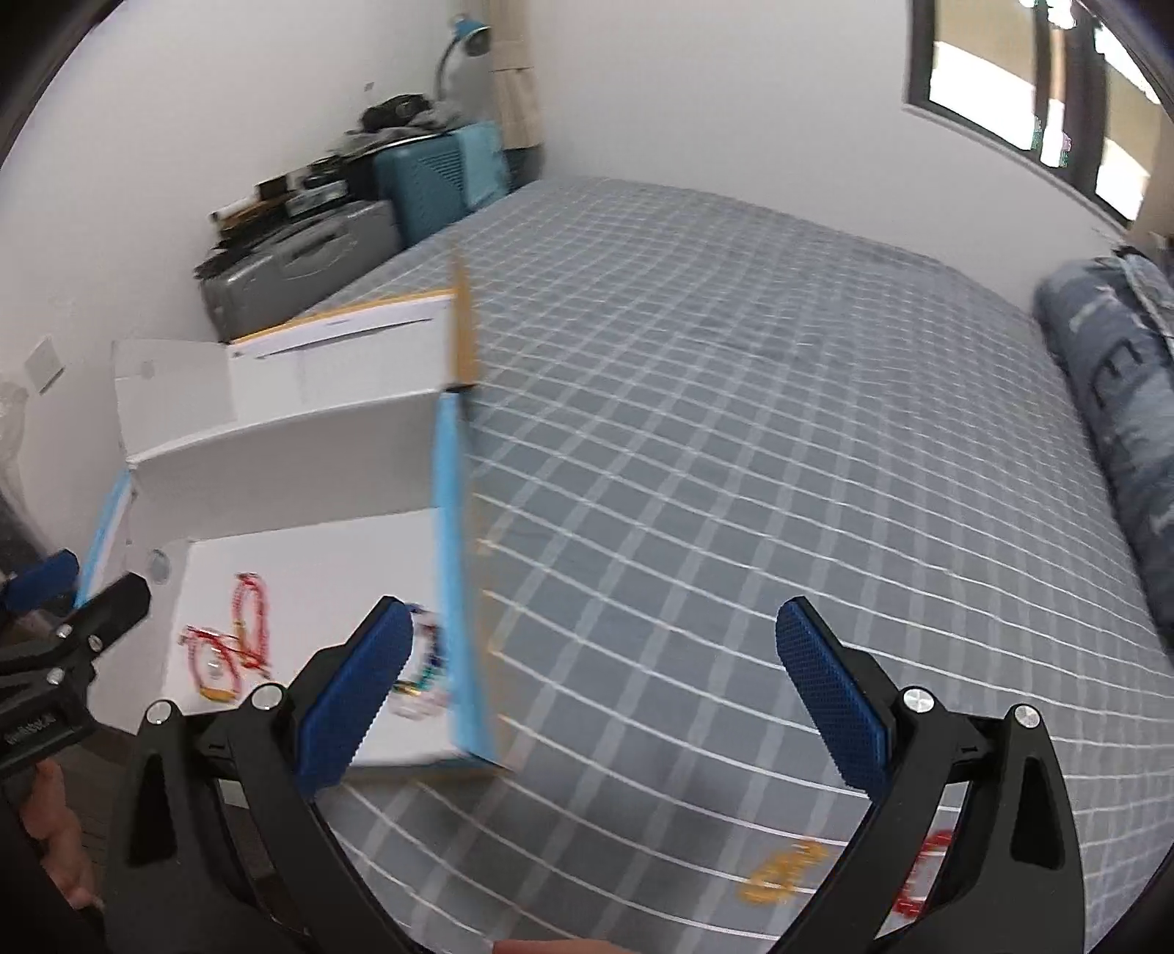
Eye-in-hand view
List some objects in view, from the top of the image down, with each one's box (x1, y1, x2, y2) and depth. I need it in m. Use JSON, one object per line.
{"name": "light blue towel", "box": [452, 121, 508, 211], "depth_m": 0.969}
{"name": "teal suitcase", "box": [373, 134, 469, 247], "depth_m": 0.829}
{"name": "gray plastic case", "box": [200, 201, 403, 343], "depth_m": 0.658}

